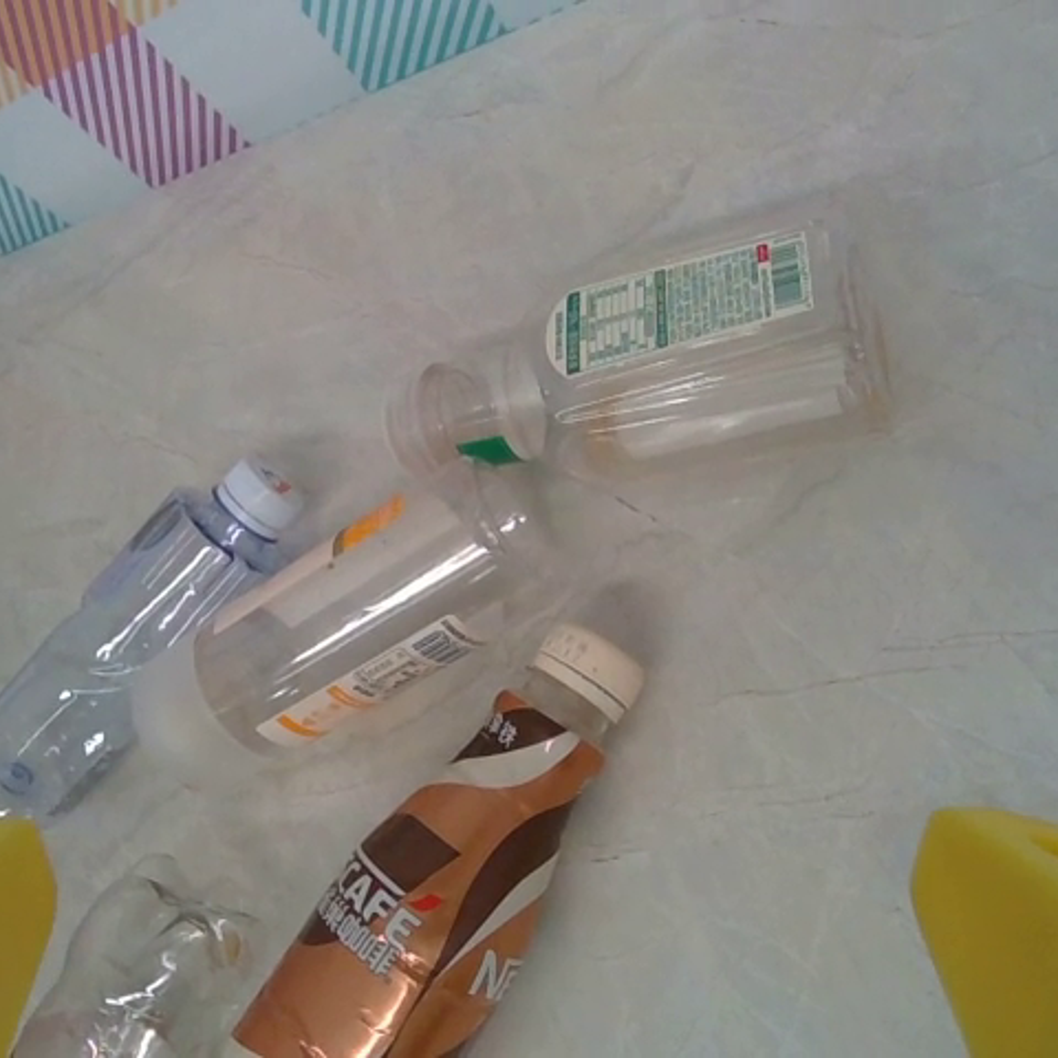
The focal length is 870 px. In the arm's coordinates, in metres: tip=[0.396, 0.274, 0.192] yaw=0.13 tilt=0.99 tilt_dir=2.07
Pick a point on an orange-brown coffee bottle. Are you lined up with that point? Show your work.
Orange-brown coffee bottle: pixel (404, 957)
Going straight down, the gripper lands at: (799, 902)
Gap right in the picture ~ -0.091 m
Gap up in the picture ~ -0.013 m
Picture right, in the arm's axes = (cos(yaw), sin(yaw)) = (cos(0.13), sin(0.13)) = (0.992, 0.130)
Picture up, in the arm's axes = (-sin(yaw), cos(yaw)) = (-0.130, 0.992)
Move = gap right * picture right + gap up * picture up = -0.091 * (0.992, 0.130) + (-0.013) * (-0.130, 0.992) = (-0.089, -0.025) m
New position = tip + move = (0.396, 0.274) + (-0.089, -0.025) = (0.307, 0.249) m
Length of the move = sqrt((-0.089)**2 + (-0.025)**2) = 0.092 m
Lined up (within 0.02 m)? 0.092 >= 0.02, so no
